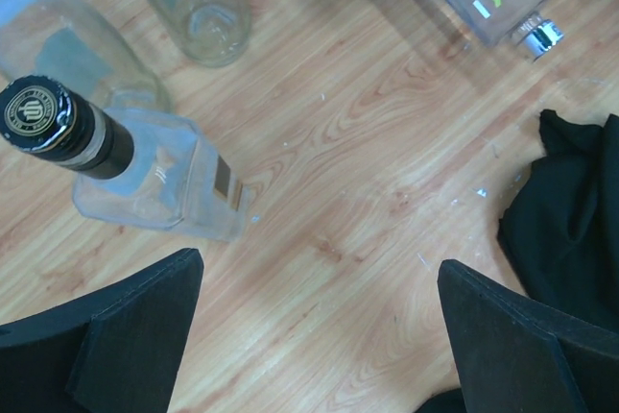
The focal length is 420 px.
The neighbour bottle at (497, 3), left of the hand or right of it?
a: right
b: left
a

How much do the fingers need to go left or right to get in line with the black cloth at (610, 222)?
a: right by 26.1 cm
b: left by 26.1 cm
a

Along the approach vector, what's the offset from the TCP to the neighbour bottle at (497, 3)?
a: 28.6 cm
b: 16.9 cm
c: 10.0 cm
a

